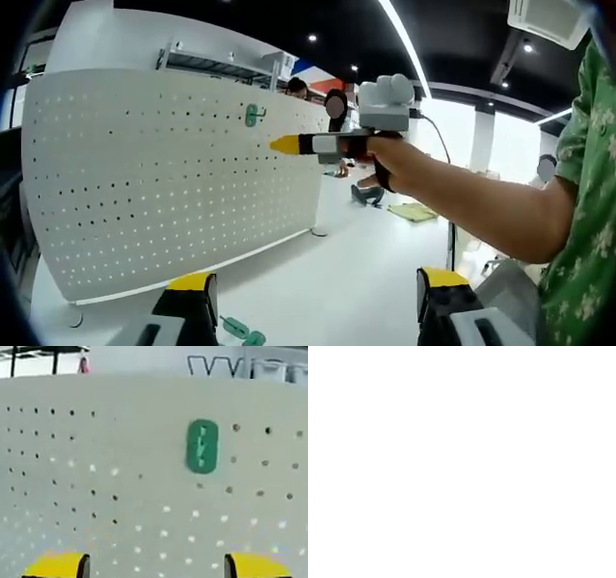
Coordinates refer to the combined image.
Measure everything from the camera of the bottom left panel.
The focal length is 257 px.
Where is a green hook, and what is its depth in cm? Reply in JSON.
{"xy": [202, 446], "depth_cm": 20.4}
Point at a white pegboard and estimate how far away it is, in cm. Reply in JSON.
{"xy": [298, 537], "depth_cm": 18.5}
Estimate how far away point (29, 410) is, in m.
0.261
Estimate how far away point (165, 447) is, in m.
0.214
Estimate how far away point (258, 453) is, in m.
0.190
